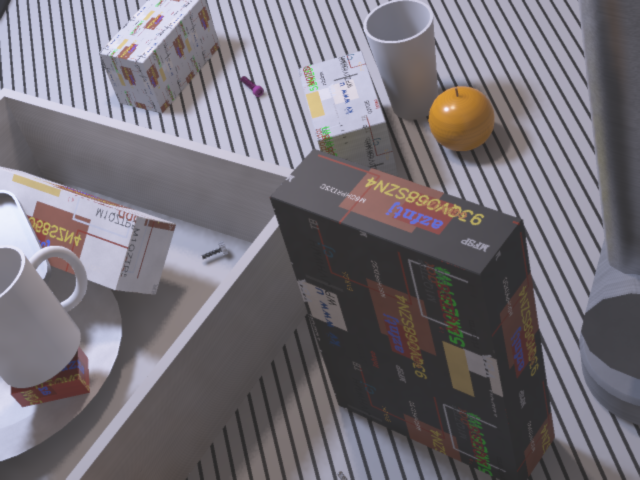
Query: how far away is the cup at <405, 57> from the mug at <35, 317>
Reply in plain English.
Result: They're about 0.46 metres apart.
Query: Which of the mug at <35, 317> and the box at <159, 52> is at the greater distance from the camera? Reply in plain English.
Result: My answer is the box.
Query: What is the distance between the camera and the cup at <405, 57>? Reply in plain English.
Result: 1.37 metres or so.
